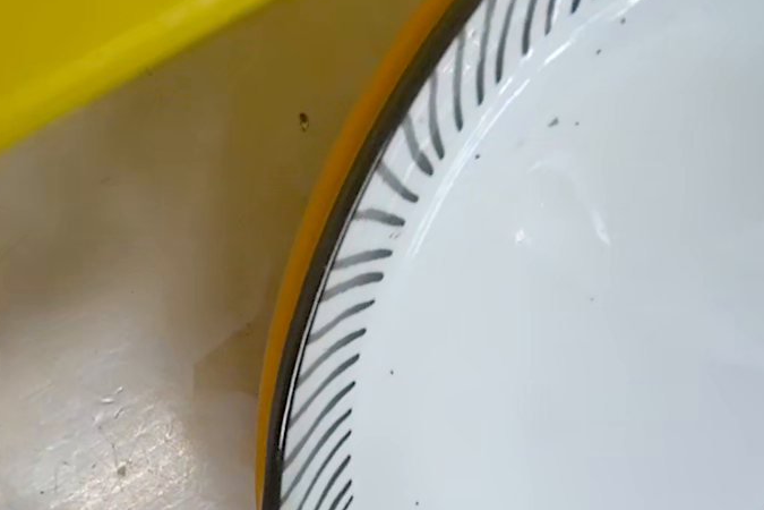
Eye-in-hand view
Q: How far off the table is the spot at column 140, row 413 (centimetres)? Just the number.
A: 0.0
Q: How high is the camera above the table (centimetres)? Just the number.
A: 14.0
